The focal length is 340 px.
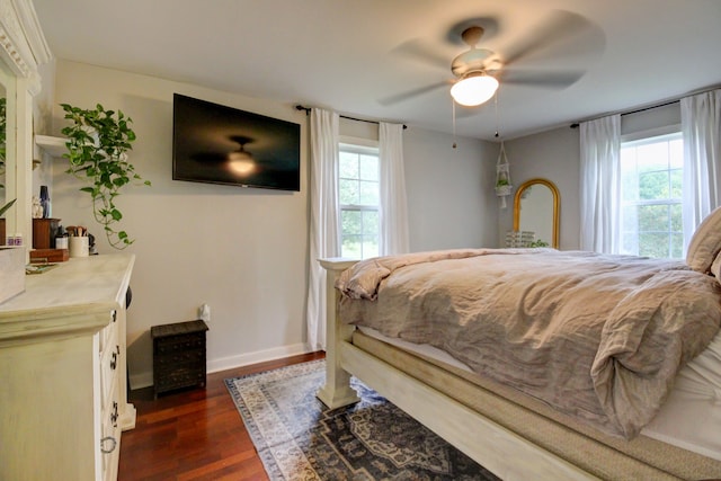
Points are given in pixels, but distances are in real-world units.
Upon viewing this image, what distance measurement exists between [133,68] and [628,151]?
177 inches

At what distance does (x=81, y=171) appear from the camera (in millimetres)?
2334

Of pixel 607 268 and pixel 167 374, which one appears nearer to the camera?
pixel 607 268

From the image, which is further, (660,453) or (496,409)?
(496,409)

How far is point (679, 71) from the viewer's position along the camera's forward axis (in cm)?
251

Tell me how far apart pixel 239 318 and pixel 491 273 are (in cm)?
227

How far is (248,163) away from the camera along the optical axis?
284cm

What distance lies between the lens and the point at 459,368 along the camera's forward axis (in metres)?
1.35

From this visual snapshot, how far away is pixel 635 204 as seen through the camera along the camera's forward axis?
342cm

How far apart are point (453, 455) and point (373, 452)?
0.40 metres

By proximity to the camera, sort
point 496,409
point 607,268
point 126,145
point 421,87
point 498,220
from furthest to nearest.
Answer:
point 498,220 → point 421,87 → point 126,145 → point 607,268 → point 496,409

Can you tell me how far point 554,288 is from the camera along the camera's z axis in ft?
3.69

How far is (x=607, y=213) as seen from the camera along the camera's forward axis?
11.3ft

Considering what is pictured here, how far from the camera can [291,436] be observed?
188 centimetres

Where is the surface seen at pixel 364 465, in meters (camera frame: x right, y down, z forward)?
(0.02, 1.09, 1.63)

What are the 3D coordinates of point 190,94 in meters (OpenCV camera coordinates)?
(-1.37, -1.18, 2.72)

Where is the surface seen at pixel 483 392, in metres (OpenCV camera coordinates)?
(0.46, 0.56, 1.25)

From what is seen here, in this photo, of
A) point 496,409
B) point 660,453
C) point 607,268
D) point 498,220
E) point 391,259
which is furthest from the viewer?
point 498,220

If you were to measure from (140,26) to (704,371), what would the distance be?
9.28ft

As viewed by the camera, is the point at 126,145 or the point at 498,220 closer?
the point at 126,145

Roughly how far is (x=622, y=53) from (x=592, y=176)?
1556mm

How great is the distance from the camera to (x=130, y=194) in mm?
2533

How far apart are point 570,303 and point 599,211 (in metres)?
3.12
